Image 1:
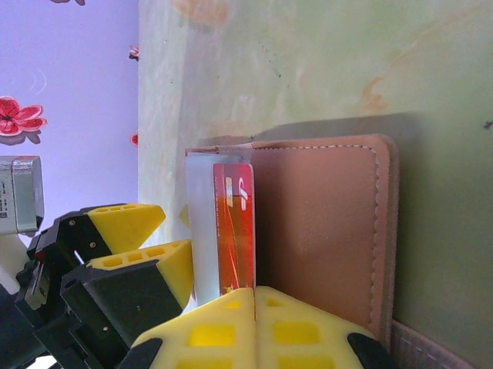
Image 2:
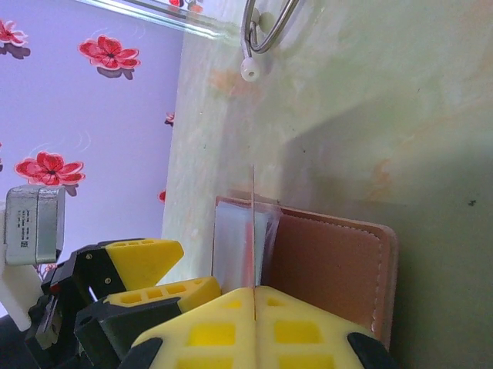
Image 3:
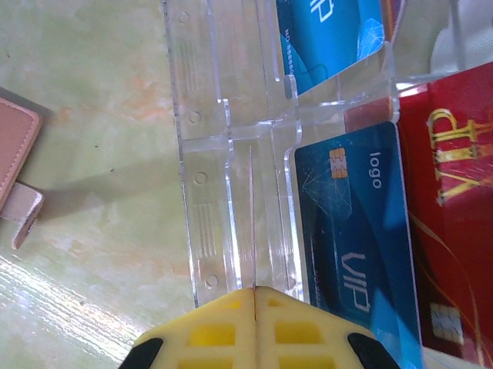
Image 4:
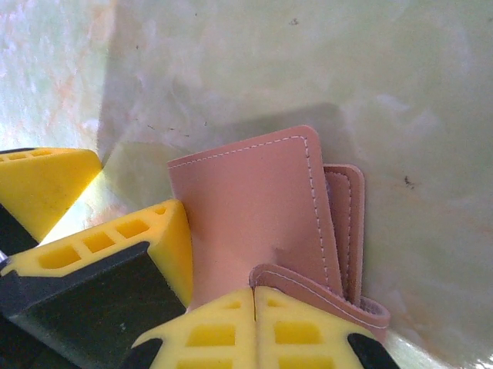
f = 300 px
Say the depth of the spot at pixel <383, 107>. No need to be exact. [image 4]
around 0.08 meters

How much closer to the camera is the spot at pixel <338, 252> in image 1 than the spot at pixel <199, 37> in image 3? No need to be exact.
0.10 meters

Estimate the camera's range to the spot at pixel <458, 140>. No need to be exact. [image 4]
around 0.07 meters

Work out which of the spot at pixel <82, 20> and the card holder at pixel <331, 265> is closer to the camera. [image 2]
the card holder at pixel <331, 265>

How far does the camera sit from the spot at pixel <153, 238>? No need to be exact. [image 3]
around 0.18 meters

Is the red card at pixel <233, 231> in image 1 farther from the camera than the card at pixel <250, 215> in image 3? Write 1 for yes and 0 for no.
0

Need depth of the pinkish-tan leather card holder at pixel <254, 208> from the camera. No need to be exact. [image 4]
around 0.10 meters

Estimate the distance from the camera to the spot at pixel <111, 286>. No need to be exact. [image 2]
around 0.24 meters

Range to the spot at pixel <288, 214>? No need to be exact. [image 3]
around 0.17 meters

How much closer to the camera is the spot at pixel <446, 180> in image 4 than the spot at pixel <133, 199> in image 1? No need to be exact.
0.58 meters

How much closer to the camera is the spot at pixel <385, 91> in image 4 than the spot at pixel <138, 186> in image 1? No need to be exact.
0.47 meters

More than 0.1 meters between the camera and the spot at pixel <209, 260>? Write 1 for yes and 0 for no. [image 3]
1

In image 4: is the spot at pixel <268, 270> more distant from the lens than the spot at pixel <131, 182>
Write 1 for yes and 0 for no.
0

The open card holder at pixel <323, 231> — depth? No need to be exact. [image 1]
around 0.09 meters

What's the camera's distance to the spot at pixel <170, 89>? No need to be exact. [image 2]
around 0.69 meters

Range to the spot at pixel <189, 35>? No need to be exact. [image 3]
around 0.18 meters

